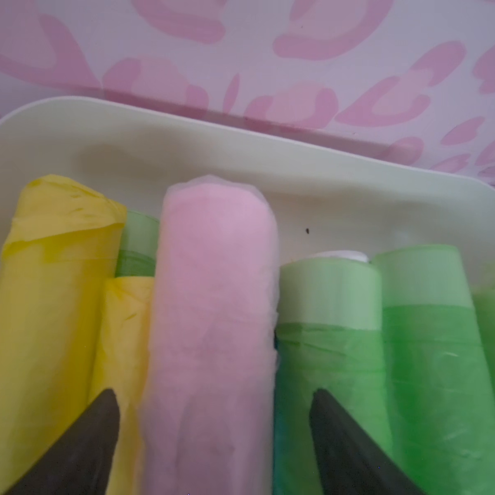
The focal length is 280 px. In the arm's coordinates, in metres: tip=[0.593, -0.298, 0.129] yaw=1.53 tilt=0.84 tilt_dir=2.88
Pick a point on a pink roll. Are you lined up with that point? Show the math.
Pink roll: pixel (210, 382)
Spot straight below the gripper: (214, 403)
Offset right in the image ≈ -0.004 m
Offset up in the image ≈ 0.007 m
Image right, in the arm's axes = (cos(yaw), sin(yaw)) = (cos(1.53), sin(1.53)) = (0.041, 0.999)
Image up, in the arm's axes = (-sin(yaw), cos(yaw)) = (-0.999, 0.041)
Move = offset right · image right + offset up · image up = -0.004 · (0.041, 0.999) + 0.007 · (-0.999, 0.041) = (-0.007, -0.004) m
New position = tip + move = (0.593, -0.298) + (-0.007, -0.004) = (0.586, -0.302) m
Length of the move = √((-0.007)² + (-0.004)²) = 0.008 m
Lined up (within 0.02 m)? 0.008 < 0.02, so yes
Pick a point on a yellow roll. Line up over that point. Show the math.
Yellow roll: pixel (26, 392)
Spot straight below the gripper: (214, 403)
Offset right in the image ≈ -0.068 m
Offset up in the image ≈ 0.002 m
Image right, in the arm's axes = (cos(yaw), sin(yaw)) = (cos(1.53), sin(1.53)) = (0.041, 0.999)
Image up, in the arm's axes = (-sin(yaw), cos(yaw)) = (-0.999, 0.041)
Move = offset right · image right + offset up · image up = -0.068 · (0.041, 0.999) + 0.002 · (-0.999, 0.041) = (-0.005, -0.068) m
New position = tip + move = (0.593, -0.298) + (-0.005, -0.068) = (0.588, -0.366) m
Length of the move = √((-0.005)² + (-0.068)²) = 0.068 m
Lined up before moving (within 0.02 m)? 0.068 ≥ 0.02, so no
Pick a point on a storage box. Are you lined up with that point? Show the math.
Storage box: pixel (348, 201)
Spot straight below the gripper: (214, 403)
Offset right in the image ≈ 0.131 m
Offset up in the image ≈ 0.126 m
Image right, in the arm's axes = (cos(yaw), sin(yaw)) = (cos(1.53), sin(1.53)) = (0.041, 0.999)
Image up, in the arm's axes = (-sin(yaw), cos(yaw)) = (-0.999, 0.041)
Move = offset right · image right + offset up · image up = 0.131 · (0.041, 0.999) + 0.126 · (-0.999, 0.041) = (-0.121, 0.136) m
New position = tip + move = (0.593, -0.298) + (-0.121, 0.136) = (0.472, -0.162) m
Length of the move = √((-0.121)² + 0.136²) = 0.182 m
Lined up (within 0.02 m)? 0.182 ≥ 0.02, so no
